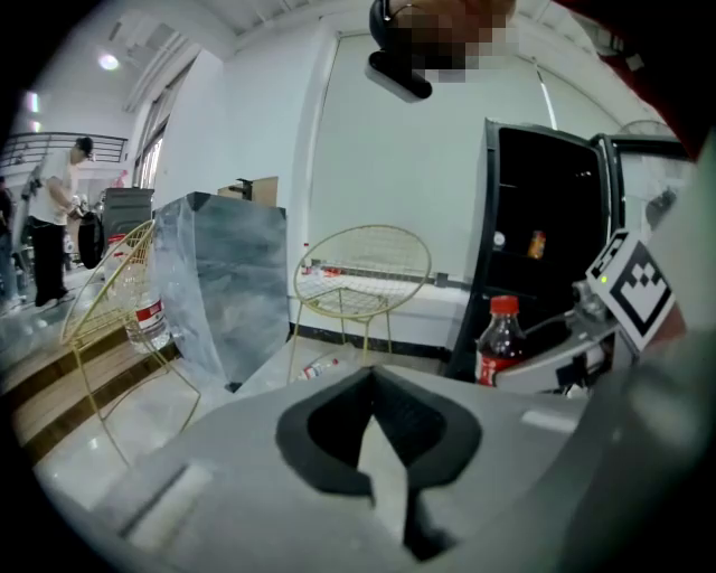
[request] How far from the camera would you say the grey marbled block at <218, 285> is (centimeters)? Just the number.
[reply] 51.3
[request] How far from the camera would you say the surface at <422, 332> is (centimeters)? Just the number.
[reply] 90.8
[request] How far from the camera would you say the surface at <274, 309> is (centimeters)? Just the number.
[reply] 85.8
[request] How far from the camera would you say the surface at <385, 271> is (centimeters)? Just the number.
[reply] 107.6
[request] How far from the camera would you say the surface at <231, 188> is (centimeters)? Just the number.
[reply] 69.2
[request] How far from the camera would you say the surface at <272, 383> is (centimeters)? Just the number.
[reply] 67.6
